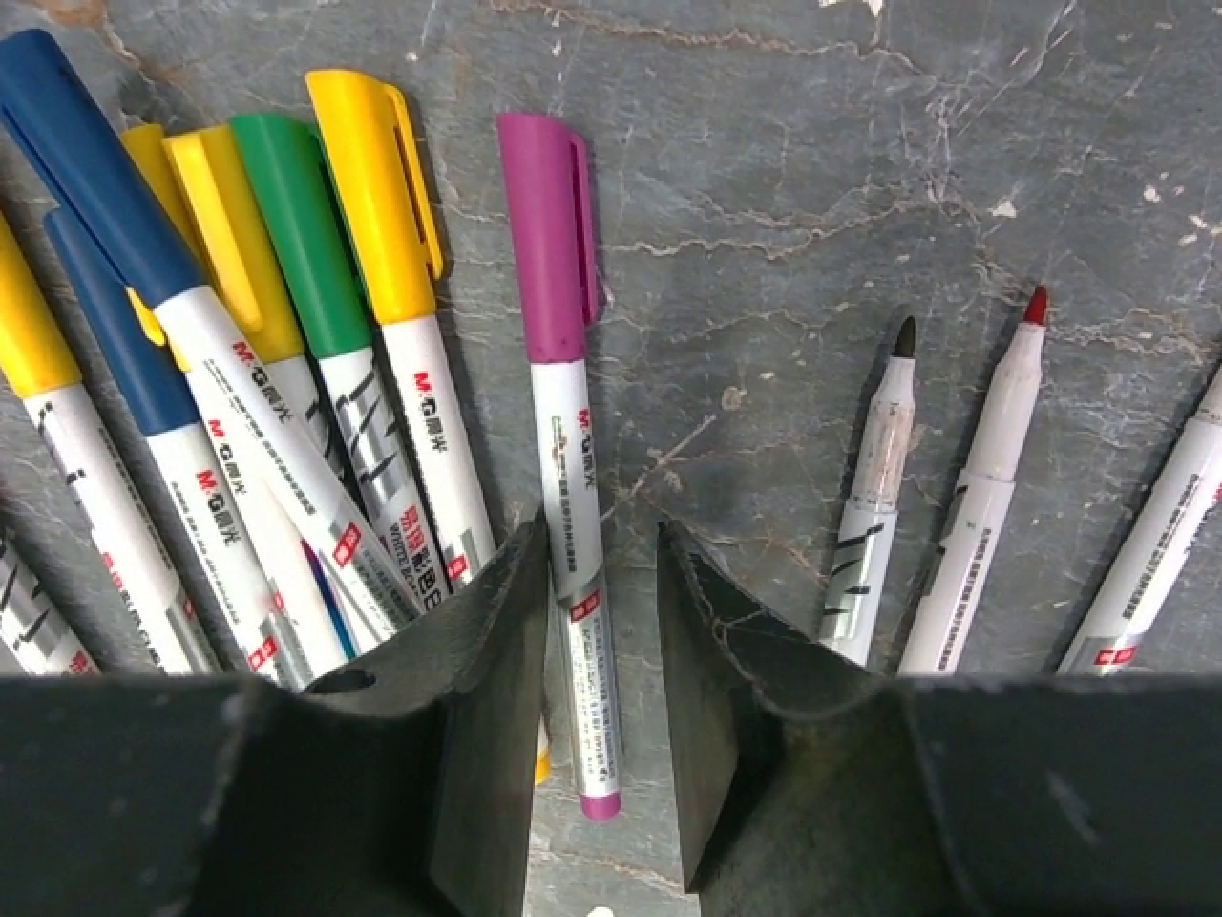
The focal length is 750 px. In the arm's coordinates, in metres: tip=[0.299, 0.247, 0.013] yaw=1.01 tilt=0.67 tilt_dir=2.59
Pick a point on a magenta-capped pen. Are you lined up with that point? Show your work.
Magenta-capped pen: at (556, 247)
Where the gripper would land if lowered vertically: (601, 545)
Error right in the picture ≈ -0.007 m
Error up in the picture ≈ 0.057 m
Picture right, in the arm's axes = (cos(yaw), sin(yaw)) = (cos(1.01), sin(1.01)) = (0.532, 0.847)
Picture up, in the arm's axes = (-sin(yaw), cos(yaw)) = (-0.847, 0.532)
Move = error right × picture right + error up × picture up = -0.007 × (0.532, 0.847) + 0.057 × (-0.847, 0.532) = (-0.052, 0.024) m
Goal = tip + move = (0.299, 0.247) + (-0.052, 0.024) = (0.247, 0.271) m
Distance to move = √((-0.052)² + 0.024²) = 0.057 m
Lined up (within 0.02 m)? 0.057 ≥ 0.02, so no
